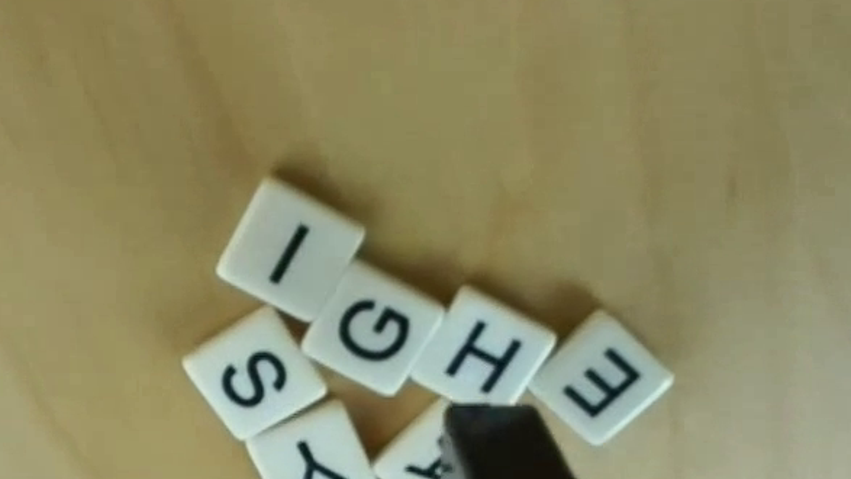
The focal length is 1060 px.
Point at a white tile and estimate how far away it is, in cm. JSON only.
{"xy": [600, 379], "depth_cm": 18.3}
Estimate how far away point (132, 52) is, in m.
0.166
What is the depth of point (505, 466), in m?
0.145
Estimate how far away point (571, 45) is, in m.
0.165
